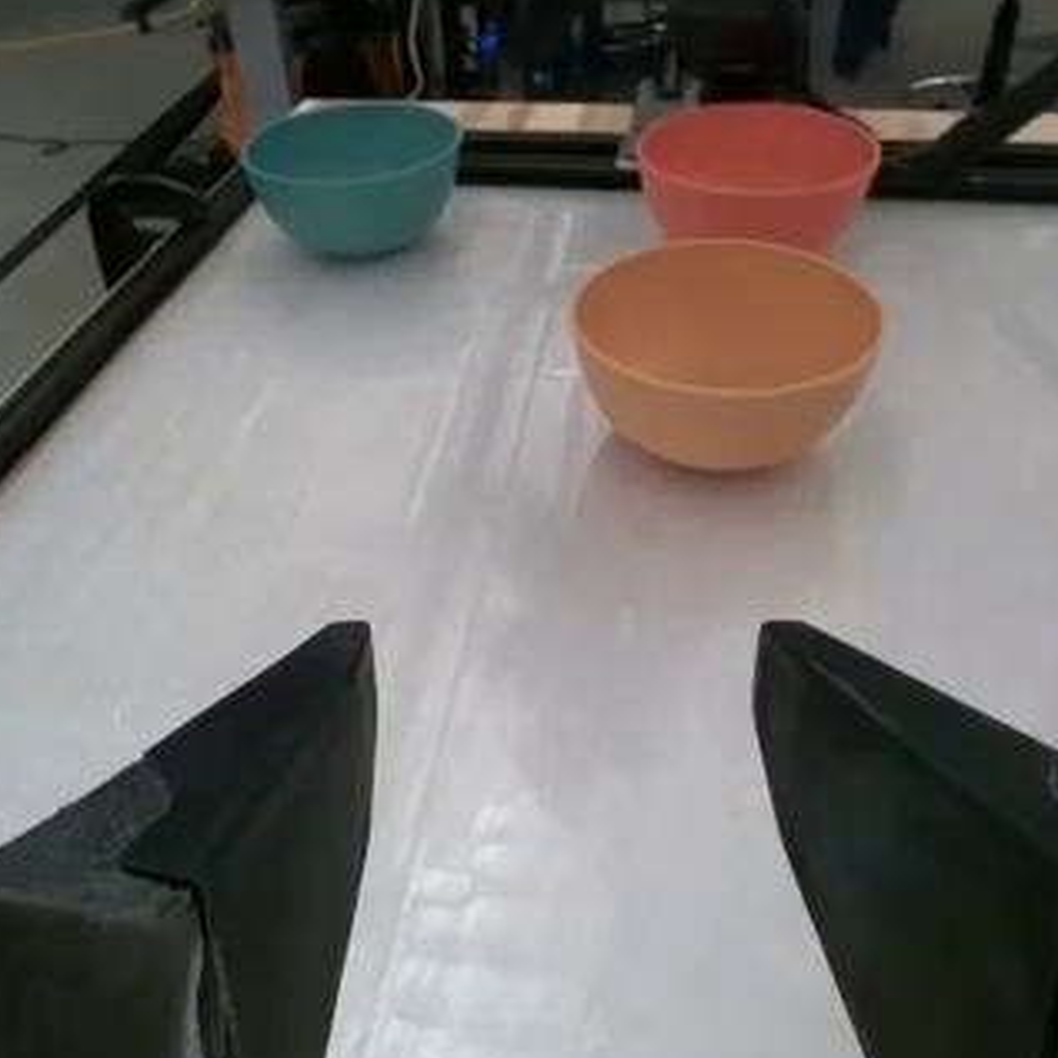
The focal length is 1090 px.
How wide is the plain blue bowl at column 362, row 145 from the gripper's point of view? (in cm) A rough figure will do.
About 13 centimetres.
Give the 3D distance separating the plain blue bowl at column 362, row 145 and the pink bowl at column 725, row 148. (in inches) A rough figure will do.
About 10 inches.
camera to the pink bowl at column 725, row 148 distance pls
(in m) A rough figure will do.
About 0.72 metres.
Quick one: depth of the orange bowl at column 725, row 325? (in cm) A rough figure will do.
About 58 centimetres.
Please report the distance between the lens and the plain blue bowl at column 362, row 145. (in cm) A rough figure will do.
About 79 centimetres.
